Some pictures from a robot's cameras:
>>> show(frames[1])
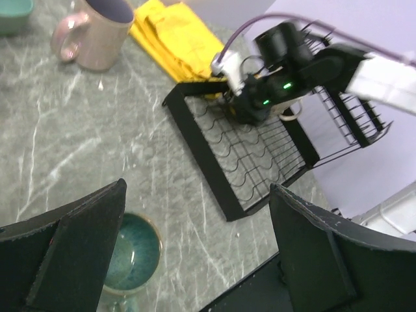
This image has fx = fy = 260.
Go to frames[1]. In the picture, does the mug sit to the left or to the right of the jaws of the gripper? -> left
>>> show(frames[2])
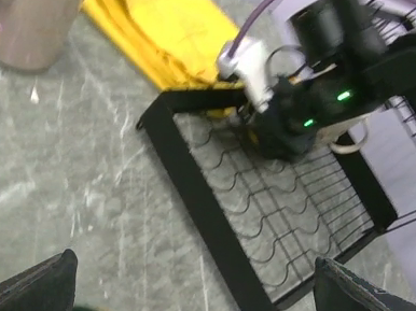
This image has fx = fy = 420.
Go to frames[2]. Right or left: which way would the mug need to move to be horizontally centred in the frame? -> right
